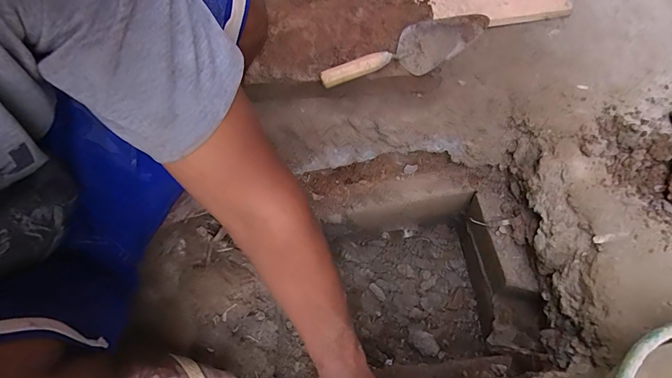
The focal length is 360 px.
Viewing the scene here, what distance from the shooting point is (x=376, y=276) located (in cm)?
101.9

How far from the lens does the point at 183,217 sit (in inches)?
24.12

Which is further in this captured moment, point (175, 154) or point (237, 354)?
point (237, 354)

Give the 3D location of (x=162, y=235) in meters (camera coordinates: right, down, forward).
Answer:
(-0.299, 0.082, 0.632)

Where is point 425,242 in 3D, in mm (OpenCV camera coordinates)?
(279, 166, 1082)

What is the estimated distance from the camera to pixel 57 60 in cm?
22.0

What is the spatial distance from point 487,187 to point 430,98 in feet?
0.871

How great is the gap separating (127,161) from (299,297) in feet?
0.699

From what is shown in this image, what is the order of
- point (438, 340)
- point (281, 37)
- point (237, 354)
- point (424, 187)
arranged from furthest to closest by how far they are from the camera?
point (438, 340) → point (424, 187) → point (281, 37) → point (237, 354)

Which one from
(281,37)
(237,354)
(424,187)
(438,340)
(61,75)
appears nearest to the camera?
(61,75)

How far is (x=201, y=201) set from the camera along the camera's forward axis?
30.1cm

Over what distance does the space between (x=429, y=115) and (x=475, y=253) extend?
412 millimetres

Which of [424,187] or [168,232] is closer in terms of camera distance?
[168,232]

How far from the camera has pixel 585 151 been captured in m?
0.664

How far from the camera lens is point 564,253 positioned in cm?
64.1

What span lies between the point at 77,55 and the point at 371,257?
35.66 inches

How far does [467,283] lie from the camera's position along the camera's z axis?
101.9 centimetres

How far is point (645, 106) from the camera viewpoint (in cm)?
69.6

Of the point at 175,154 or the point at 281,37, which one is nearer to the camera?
the point at 175,154

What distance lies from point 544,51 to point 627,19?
0.200m

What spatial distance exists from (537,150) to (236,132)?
66.1 centimetres

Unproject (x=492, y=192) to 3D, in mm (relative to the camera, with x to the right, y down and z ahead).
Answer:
(371, 8, 823)

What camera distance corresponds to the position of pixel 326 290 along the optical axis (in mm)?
360
